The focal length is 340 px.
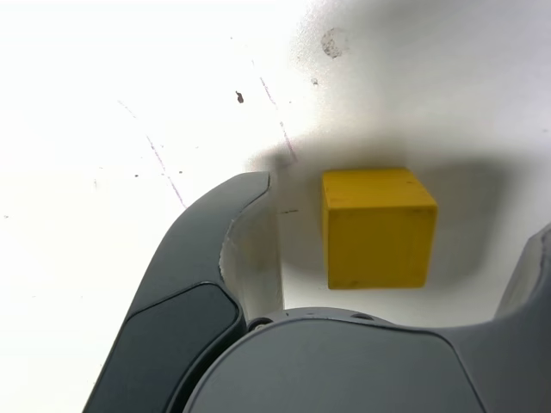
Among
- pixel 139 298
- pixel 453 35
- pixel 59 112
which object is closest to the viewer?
pixel 139 298

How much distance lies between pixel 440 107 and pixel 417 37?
2.9 cm

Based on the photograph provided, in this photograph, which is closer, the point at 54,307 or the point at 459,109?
the point at 459,109

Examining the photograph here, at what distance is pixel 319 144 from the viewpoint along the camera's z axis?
0.15 m

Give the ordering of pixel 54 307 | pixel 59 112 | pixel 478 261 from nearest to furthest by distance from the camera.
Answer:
pixel 59 112, pixel 478 261, pixel 54 307

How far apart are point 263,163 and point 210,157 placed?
0.02 metres

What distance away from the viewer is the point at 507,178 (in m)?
0.15

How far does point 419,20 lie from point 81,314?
24.3cm

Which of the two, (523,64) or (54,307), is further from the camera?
(54,307)

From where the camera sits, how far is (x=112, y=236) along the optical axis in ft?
0.59

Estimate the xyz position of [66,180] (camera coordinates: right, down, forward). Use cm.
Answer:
(-10.1, -1.3, 16.4)

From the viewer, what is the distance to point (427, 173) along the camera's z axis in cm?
14.9

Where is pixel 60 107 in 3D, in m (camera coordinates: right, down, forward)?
(-0.094, -0.044, 0.147)

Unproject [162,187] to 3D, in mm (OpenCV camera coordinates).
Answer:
(-53, -10, 162)

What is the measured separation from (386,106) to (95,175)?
13.7 cm

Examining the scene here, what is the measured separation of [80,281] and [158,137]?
0.11 m

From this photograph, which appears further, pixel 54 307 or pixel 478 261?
pixel 54 307

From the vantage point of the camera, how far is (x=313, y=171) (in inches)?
6.00

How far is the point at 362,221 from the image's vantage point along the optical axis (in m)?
0.12

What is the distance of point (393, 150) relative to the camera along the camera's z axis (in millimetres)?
145

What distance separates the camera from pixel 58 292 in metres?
0.21

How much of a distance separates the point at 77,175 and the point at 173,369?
0.442 ft

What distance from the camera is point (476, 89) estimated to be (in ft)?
0.43
